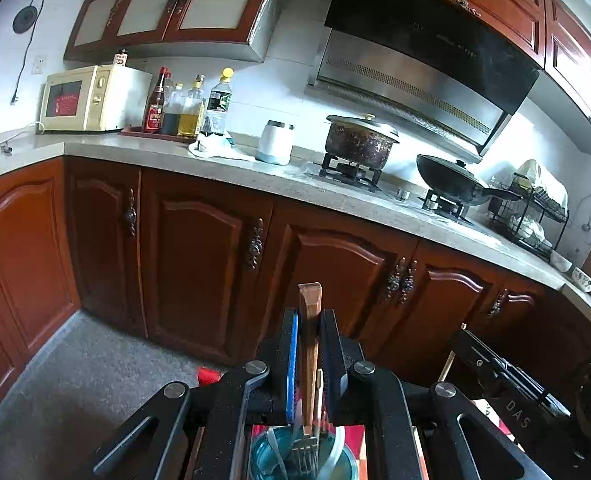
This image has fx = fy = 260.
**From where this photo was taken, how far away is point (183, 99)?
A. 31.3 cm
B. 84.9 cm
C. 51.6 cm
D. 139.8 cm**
B.

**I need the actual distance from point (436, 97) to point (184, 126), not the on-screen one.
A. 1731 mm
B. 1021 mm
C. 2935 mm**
B.

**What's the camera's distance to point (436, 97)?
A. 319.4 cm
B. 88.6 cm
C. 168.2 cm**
B.

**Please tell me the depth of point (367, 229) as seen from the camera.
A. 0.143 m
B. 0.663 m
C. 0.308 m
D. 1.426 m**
B.

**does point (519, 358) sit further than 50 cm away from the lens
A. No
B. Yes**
B.

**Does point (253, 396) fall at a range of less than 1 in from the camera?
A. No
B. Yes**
A.

